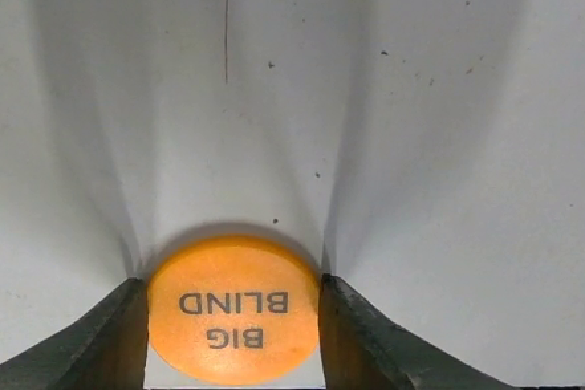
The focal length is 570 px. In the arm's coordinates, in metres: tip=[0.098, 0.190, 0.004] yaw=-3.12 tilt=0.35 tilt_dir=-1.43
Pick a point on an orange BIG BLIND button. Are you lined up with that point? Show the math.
Orange BIG BLIND button: at (232, 288)
Going straight down, the gripper lands at: (233, 290)
Error right in the image ~ 0.000 m
Error up in the image ~ 0.005 m
Image right, in the arm's axes = (cos(yaw), sin(yaw)) = (cos(-3.12), sin(-3.12)) = (-1.000, -0.022)
Image up, in the arm's axes = (-sin(yaw), cos(yaw)) = (0.022, -1.000)
Move = error right * image right + error up * image up = 0.000 * (-1.000, -0.022) + 0.005 * (0.022, -1.000) = (0.000, -0.005) m
Goal = tip + move = (0.098, 0.190) + (0.000, -0.005) = (0.098, 0.185) m
Length of the move = sqrt(0.000**2 + (-0.005)**2) = 0.005 m
Lined up (within 0.02 m)? 0.005 < 0.02, so yes
